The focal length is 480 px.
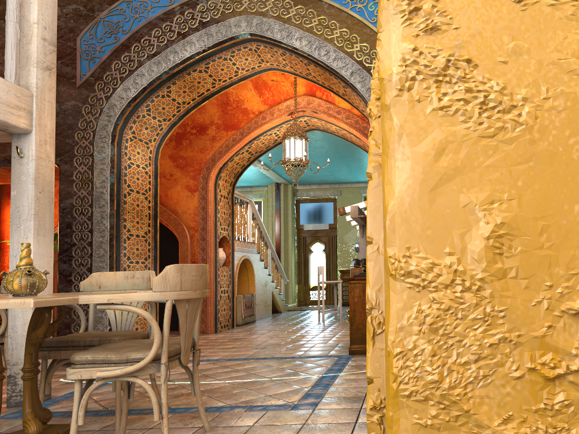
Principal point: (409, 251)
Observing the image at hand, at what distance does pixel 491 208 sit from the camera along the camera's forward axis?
60 cm

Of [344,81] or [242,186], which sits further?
[242,186]

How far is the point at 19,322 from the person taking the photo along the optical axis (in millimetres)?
4319

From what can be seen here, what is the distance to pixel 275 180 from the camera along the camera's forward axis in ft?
53.9

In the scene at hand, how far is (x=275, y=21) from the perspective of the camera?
21.3 feet

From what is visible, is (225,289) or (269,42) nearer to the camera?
(269,42)

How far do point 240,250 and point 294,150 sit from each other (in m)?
3.59

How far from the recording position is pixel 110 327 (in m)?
6.40

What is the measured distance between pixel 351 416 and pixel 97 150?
5.36m

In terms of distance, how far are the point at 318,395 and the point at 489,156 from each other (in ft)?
13.3

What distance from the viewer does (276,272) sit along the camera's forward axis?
1443cm

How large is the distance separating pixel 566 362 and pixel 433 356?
0.54 feet

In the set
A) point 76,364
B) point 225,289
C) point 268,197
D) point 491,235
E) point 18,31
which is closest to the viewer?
point 491,235

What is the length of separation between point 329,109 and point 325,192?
26.1 ft

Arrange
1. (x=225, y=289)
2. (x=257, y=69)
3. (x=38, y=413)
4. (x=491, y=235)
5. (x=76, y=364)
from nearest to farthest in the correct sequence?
(x=491, y=235), (x=76, y=364), (x=38, y=413), (x=257, y=69), (x=225, y=289)

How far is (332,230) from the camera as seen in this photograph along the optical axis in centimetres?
1771

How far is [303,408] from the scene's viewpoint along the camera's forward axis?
3904 millimetres

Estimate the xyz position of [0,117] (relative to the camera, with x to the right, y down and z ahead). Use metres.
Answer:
(-3.43, -1.13, 4.05)

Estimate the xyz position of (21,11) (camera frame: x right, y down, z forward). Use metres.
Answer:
(-3.59, -2.22, 4.45)

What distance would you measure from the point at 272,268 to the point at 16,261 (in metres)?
9.78

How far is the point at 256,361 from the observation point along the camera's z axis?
6.16 m

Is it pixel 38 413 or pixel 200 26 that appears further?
pixel 200 26

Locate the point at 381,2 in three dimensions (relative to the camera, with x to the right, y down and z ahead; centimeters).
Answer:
(-4, -32, 62)
